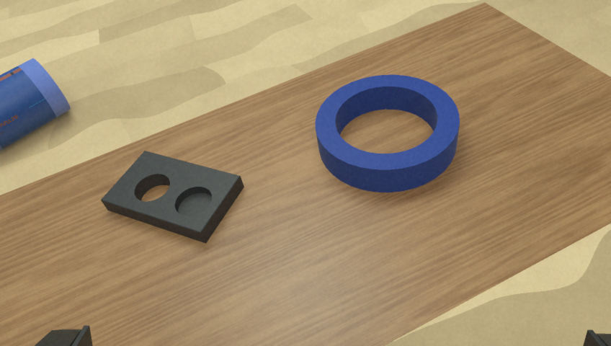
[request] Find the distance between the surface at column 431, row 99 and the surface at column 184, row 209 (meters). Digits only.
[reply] 0.203
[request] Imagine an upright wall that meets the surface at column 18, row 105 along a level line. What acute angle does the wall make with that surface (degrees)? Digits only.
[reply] 24
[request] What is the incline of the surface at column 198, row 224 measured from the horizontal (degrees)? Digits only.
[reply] 0
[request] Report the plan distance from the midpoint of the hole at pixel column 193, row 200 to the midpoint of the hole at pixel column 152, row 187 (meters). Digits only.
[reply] 0.039
